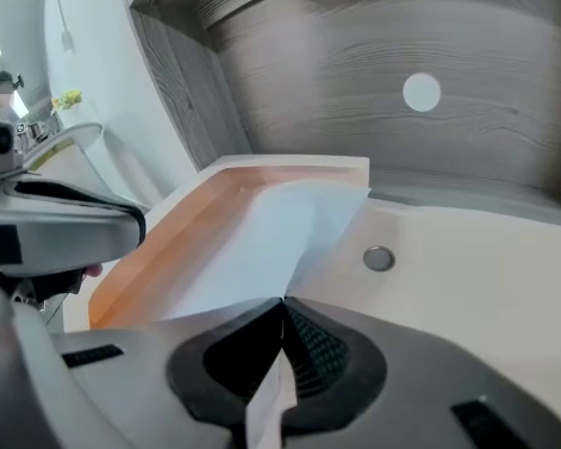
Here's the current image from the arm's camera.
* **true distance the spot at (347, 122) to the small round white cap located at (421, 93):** 4.3 inches
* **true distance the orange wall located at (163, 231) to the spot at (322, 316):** 7.8 inches
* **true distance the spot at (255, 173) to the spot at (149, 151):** 26.6 inches
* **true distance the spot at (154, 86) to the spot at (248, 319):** 11.9 inches
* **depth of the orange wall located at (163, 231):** 7.7 inches
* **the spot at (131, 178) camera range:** 38.6 inches
